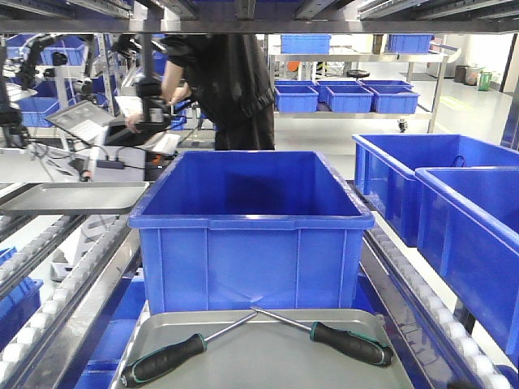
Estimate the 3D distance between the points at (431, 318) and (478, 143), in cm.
67.2
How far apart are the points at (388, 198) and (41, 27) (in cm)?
99.0
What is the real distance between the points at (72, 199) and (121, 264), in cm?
52.3
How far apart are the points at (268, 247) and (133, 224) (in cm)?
19.6
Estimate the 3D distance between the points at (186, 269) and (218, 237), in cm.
7.2
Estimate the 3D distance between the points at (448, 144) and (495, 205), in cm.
49.7
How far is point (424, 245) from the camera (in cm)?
79.1
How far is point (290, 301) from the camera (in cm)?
61.9
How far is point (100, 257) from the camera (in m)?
0.853
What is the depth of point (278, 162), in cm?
100.8
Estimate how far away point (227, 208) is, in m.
1.042
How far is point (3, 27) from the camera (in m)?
1.046
